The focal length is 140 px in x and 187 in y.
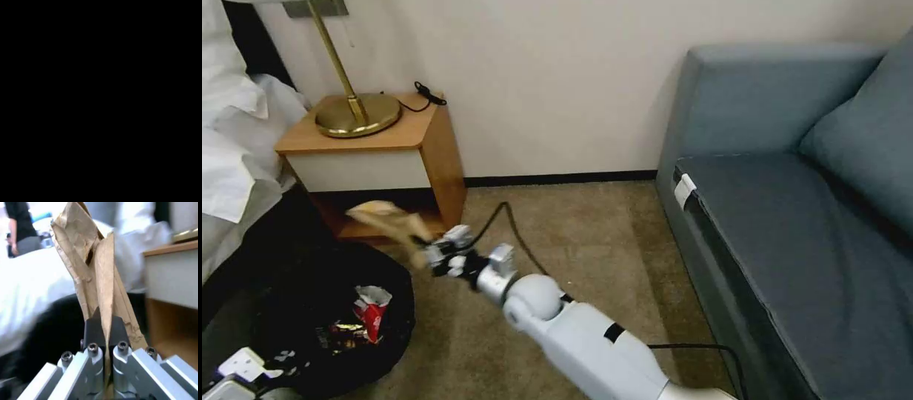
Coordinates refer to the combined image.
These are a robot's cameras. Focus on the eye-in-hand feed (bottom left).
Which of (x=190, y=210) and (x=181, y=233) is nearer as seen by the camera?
(x=181, y=233)

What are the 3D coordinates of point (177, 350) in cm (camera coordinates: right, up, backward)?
(37.1, -17.5, -65.8)

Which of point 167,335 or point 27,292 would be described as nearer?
point 27,292

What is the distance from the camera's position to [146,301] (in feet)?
2.227

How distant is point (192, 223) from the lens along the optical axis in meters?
0.729

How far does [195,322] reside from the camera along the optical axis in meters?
0.795

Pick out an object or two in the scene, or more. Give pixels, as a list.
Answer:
- paper bag (94, 271)

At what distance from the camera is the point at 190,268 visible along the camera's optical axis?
449 mm

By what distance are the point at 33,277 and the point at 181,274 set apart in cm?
52.7

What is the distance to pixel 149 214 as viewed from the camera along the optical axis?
77.9 centimetres

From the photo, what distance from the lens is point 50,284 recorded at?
50.1 cm

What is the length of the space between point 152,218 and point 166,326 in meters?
0.471

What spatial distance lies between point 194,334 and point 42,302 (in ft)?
2.462

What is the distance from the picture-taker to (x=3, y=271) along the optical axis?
0.447 m

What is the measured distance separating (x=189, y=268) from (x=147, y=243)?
0.326 metres

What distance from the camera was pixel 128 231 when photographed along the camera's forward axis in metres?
0.751

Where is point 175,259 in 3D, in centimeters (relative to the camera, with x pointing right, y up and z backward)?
(26.8, 11.0, -48.7)

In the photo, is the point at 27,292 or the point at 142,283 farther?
the point at 142,283
